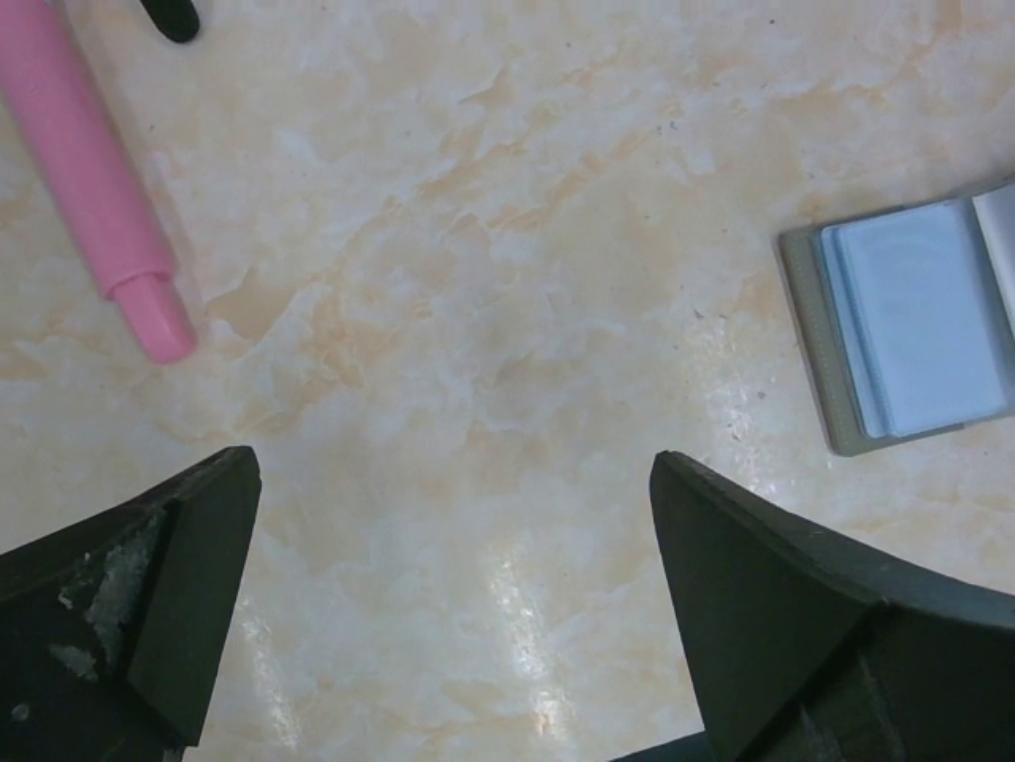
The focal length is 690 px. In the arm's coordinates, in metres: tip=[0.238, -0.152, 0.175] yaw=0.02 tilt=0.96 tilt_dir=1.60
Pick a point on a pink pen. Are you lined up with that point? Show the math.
Pink pen: pixel (38, 67)
Going straight down, the gripper lands at: (454, 457)
Error right in the picture ≈ -0.177 m
Error up in the picture ≈ 0.164 m
Picture right, in the arm's axes = (cos(yaw), sin(yaw)) = (cos(0.02), sin(0.02)) = (1.000, 0.020)
Picture up, in the arm's axes = (-sin(yaw), cos(yaw)) = (-0.020, 1.000)
Move = error right × picture right + error up × picture up = -0.177 × (1.000, 0.020) + 0.164 × (-0.020, 1.000) = (-0.180, 0.160) m
Goal = tip + move = (0.238, -0.152) + (-0.180, 0.160) = (0.058, 0.008) m
Distance to move = √((-0.180)² + 0.160²) = 0.241 m
Lined up (within 0.02 m)? 0.241 ≥ 0.02, so no
